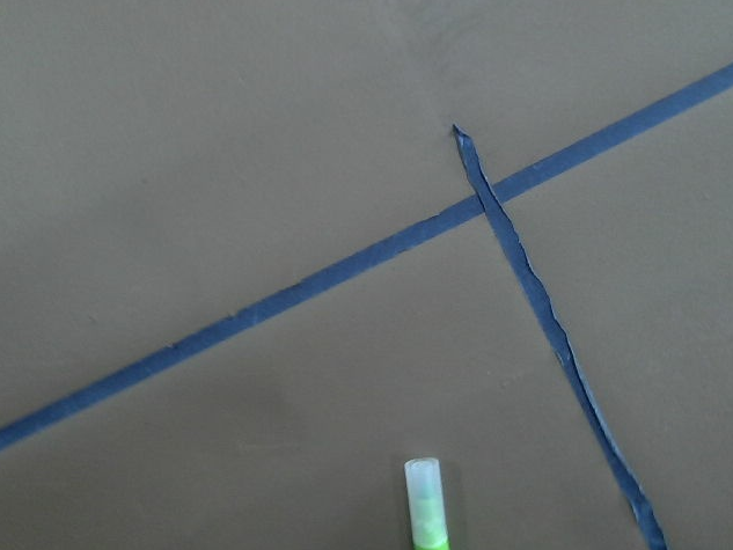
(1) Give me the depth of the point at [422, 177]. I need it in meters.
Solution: Approximately 0.259 m.
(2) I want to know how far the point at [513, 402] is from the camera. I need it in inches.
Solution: 10.1 in.
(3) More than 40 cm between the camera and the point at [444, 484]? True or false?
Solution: false
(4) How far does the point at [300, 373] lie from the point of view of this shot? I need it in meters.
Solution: 0.260 m from the camera.
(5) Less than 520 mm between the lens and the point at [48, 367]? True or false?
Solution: true
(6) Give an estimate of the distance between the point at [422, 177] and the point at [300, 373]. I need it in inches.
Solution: Straight line: 4.4 in.
